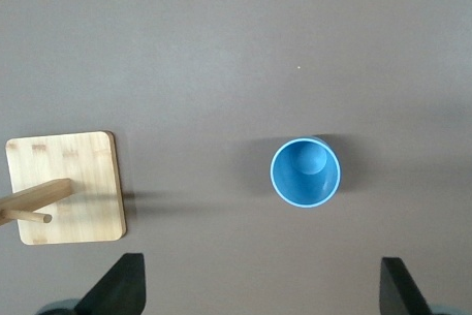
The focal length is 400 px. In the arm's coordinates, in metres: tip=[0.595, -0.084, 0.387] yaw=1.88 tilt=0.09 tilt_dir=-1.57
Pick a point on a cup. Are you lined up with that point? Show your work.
Cup: pixel (304, 164)
Going straight down, the gripper lands at: (304, 155)
Error right in the picture ≈ -0.001 m
Error up in the picture ≈ -0.013 m
Picture right, in the arm's axes = (cos(yaw), sin(yaw)) = (cos(1.88), sin(1.88)) = (-0.304, 0.953)
Picture up, in the arm's axes = (-sin(yaw), cos(yaw)) = (-0.953, -0.304)
Move = error right × picture right + error up × picture up = -0.001 × (-0.304, 0.953) + (-0.013) × (-0.953, -0.304) = (0.013, 0.003) m
New position = tip + move = (0.595, -0.084) + (0.013, 0.003) = (0.608, -0.081) m
Length of the move = √(0.013² + 0.003²) = 0.013 m
Lined up (within 0.02 m)? 0.013 < 0.02, so yes
